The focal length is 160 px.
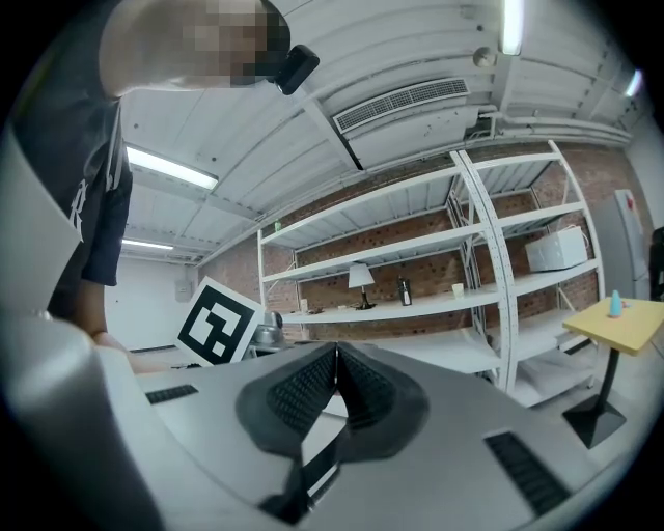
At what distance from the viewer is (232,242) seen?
310.6 centimetres

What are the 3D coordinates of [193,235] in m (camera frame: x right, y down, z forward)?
(-3.566, -0.792, 3.087)

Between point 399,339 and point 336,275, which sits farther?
point 336,275

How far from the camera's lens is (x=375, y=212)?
4.641ft

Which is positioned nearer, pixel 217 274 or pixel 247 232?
pixel 247 232

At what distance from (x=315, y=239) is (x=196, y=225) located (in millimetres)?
2992

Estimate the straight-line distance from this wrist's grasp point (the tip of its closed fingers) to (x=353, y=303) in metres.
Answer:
1.771

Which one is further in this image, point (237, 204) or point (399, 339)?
point (237, 204)

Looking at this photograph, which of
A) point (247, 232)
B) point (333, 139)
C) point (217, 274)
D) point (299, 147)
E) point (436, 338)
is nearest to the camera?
point (436, 338)

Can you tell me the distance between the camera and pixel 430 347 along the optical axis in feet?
3.635

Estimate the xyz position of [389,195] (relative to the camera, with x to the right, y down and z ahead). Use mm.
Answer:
(421, -575, 1155)

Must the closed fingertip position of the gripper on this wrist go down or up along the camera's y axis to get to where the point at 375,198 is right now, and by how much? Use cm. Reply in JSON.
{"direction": "up", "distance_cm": 56.9}

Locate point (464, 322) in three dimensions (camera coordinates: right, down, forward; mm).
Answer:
(1257, 536, 1257)

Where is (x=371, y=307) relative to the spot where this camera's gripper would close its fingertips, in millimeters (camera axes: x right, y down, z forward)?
(299, 278, 1160)

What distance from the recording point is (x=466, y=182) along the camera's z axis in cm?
78.8

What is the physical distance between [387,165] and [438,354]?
6.365 ft

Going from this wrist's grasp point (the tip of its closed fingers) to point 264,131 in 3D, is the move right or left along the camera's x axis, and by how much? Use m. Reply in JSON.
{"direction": "left", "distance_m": 0.779}

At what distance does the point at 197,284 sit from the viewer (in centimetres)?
452.0

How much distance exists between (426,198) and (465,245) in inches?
22.78

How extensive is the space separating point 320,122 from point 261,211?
2144mm

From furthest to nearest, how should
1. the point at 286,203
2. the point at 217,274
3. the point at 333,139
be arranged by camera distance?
the point at 217,274, the point at 286,203, the point at 333,139

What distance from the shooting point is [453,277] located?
53.12 inches

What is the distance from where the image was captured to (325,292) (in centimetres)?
201.6

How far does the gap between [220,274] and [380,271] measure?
3.940m

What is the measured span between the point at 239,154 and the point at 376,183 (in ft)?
5.740

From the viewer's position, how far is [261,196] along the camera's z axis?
2.425 m

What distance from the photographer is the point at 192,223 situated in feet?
8.513
